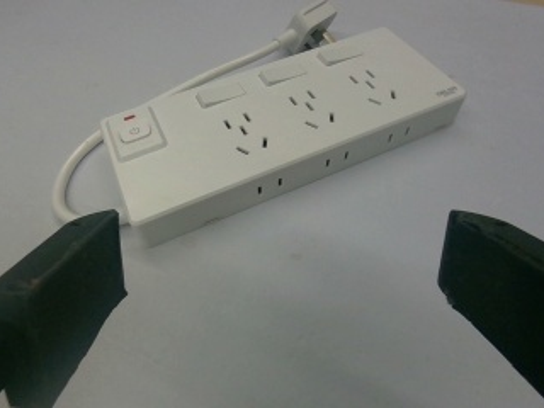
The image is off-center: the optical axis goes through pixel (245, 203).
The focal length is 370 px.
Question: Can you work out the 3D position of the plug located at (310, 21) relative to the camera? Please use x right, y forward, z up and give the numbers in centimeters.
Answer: (4.6, 26.3, 13.0)

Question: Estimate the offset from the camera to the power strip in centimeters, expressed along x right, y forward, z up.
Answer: (-0.9, 21.2, 3.5)

